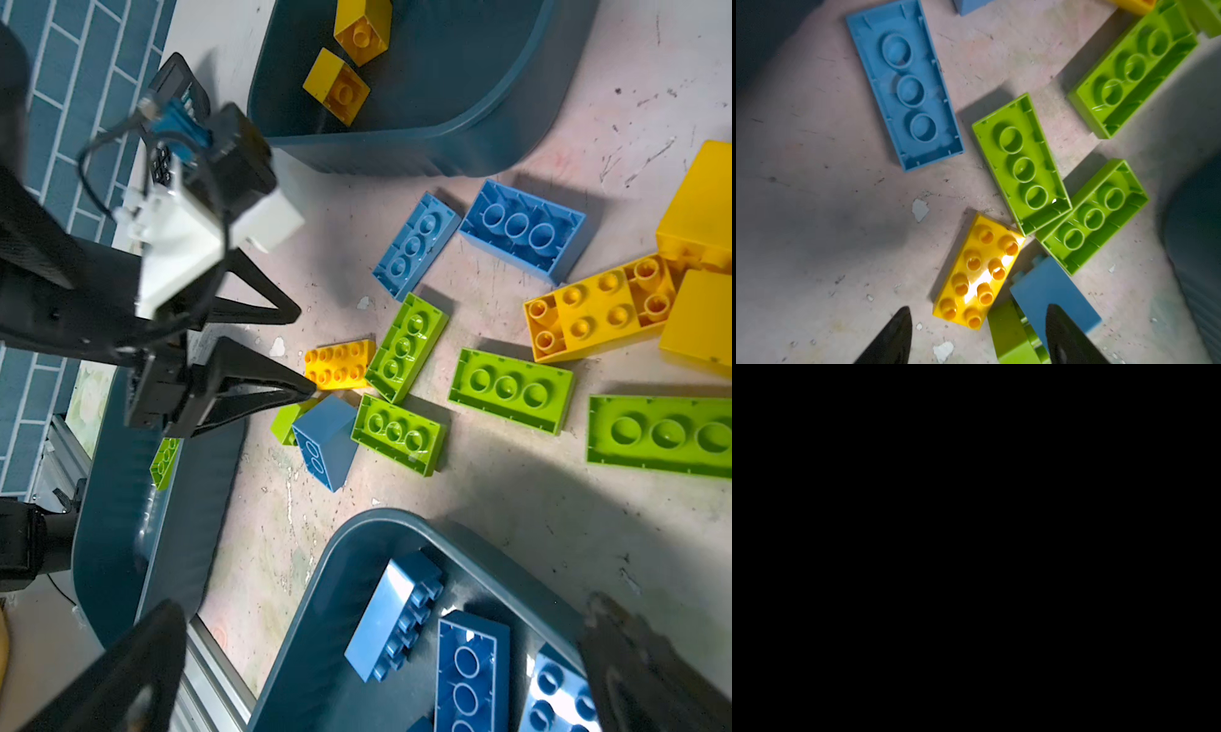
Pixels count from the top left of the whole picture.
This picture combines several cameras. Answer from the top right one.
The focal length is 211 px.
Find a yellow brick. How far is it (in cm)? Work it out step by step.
Pixel: (977, 271)
Edge pixels: (955, 323), (1002, 223)
Size in pixels = √((1002 - 955)² + (323 - 223)²) = 110 px
Physical size ≈ 6.4 cm
Distance = focal length · physical size / size in pixels = 211 · 6.4 / 110 = 12.3 cm
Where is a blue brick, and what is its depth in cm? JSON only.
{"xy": [1049, 290], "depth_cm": 12.0}
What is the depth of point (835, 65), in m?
0.100
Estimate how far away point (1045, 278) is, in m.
0.123
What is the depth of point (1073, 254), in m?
0.132
